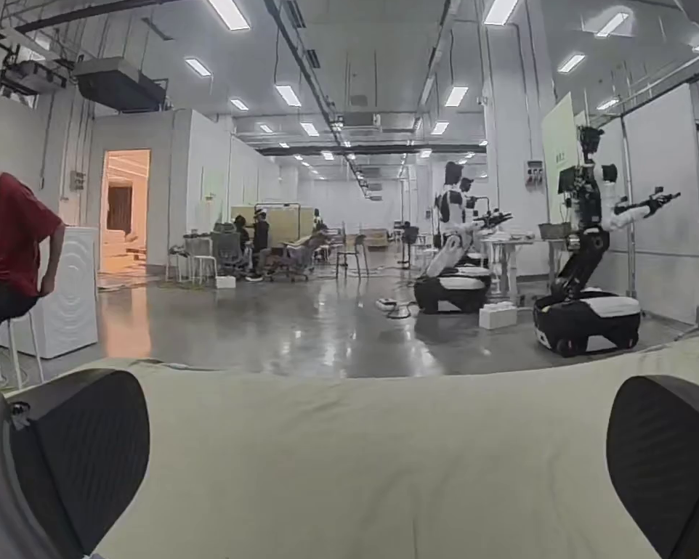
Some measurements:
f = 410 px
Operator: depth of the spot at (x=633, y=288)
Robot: 3138 mm
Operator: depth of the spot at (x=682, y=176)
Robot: 2238 mm
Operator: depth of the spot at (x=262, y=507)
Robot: 520 mm
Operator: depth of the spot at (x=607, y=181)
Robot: 2212 mm
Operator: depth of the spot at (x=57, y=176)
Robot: 6270 mm
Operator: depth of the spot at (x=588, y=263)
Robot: 2468 mm
